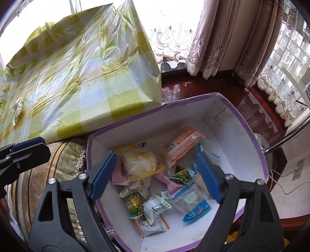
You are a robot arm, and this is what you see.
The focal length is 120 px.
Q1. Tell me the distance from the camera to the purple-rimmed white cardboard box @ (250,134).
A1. 20.5 cm

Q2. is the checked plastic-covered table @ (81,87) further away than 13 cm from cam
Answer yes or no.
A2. yes

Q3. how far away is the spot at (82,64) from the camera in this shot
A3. 25.9 cm

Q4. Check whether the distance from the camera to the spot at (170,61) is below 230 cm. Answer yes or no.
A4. yes

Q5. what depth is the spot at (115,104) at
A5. 19.2 cm

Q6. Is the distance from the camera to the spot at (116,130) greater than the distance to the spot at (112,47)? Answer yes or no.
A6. no

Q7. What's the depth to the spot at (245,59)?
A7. 94.9 cm

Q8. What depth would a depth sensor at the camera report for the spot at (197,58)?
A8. 87.4 cm

